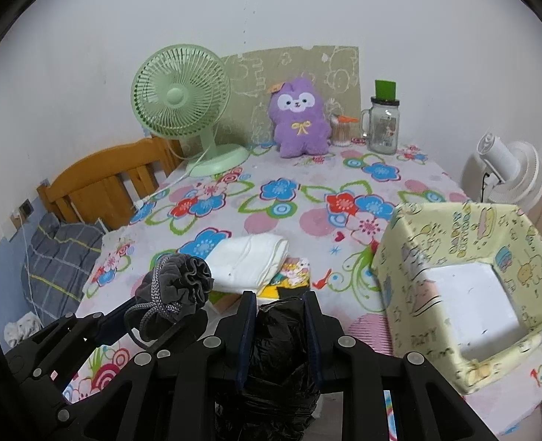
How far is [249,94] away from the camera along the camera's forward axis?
1.912ft

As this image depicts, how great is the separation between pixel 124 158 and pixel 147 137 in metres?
0.122

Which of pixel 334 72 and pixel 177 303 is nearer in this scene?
pixel 177 303

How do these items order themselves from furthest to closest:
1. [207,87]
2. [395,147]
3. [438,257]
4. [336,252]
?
[395,147]
[207,87]
[336,252]
[438,257]

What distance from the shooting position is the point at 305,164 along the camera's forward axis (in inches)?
19.81

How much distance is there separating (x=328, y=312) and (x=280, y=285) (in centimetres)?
6.1

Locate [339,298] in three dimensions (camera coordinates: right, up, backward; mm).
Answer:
(74, -84, -229)

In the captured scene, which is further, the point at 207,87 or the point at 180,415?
the point at 207,87

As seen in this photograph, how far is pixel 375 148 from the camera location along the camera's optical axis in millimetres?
512

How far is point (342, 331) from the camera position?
83 mm

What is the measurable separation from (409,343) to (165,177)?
32.42 inches

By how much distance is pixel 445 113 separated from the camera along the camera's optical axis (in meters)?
0.519

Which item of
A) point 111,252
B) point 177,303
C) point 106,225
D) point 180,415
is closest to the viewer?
point 180,415

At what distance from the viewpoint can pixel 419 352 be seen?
0.365ft

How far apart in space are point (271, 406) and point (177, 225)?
359mm

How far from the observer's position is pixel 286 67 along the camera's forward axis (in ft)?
1.731

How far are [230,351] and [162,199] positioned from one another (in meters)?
0.482

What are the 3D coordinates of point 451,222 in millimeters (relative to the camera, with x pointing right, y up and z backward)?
(179, 2, -176)

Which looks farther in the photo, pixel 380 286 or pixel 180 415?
pixel 380 286

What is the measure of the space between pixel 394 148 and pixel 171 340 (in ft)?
1.926

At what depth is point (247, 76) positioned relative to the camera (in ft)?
1.801

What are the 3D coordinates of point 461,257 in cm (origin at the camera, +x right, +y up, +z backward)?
(22.7, -3.8, -19.9)

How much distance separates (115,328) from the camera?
0.350 ft
